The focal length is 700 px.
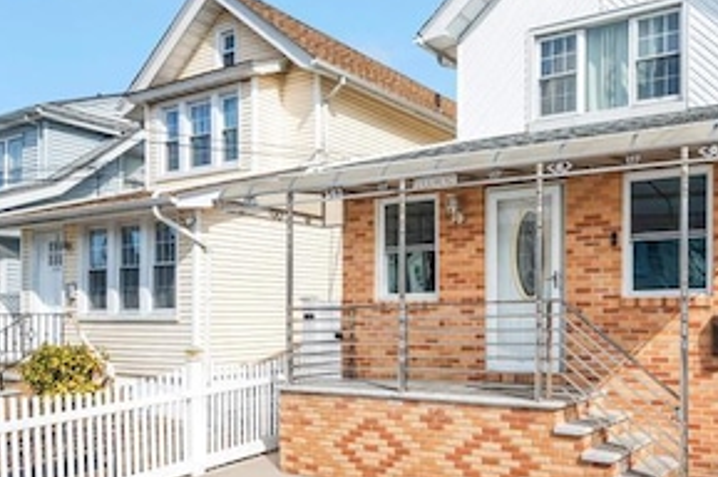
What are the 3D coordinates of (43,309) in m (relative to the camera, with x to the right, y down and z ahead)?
(-6.81, 1.63, 17.96)

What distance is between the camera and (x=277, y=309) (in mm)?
14883

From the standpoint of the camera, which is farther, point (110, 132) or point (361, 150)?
point (110, 132)

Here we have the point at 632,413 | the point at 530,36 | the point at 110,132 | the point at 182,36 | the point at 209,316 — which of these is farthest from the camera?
the point at 110,132

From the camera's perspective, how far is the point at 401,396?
24.2ft

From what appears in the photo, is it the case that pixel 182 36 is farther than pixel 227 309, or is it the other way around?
pixel 182 36

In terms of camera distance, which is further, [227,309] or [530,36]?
[227,309]

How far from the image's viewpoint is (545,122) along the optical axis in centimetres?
954

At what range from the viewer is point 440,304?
28.2ft

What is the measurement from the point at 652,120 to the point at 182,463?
6.68m

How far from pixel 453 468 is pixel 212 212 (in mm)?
8534

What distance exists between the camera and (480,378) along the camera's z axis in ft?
28.1

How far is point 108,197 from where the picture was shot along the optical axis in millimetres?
18587

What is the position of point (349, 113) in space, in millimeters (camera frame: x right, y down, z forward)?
(-70, -2652, 15267)

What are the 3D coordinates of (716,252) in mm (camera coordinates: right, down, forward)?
(3684, 129, 6561)

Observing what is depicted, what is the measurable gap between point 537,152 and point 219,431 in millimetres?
5185

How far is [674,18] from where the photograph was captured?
8.50m

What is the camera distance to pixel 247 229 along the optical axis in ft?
47.7

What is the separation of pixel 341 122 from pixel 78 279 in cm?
670

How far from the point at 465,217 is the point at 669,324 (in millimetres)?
2963

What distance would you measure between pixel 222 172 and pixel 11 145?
34.4ft

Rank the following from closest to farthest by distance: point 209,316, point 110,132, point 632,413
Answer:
point 632,413, point 209,316, point 110,132

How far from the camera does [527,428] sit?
634cm
